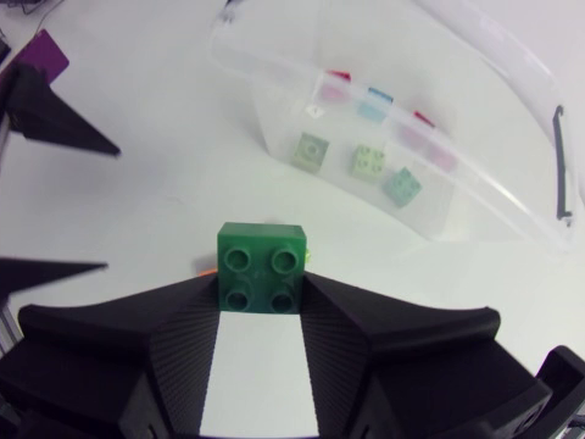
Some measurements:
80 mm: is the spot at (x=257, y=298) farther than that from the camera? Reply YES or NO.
YES
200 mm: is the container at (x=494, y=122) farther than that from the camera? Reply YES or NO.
YES
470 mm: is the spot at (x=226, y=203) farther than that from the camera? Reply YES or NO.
NO
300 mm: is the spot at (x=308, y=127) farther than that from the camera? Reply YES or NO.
NO
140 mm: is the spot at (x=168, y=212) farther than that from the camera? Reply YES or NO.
YES
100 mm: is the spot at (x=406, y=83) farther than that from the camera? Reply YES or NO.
YES
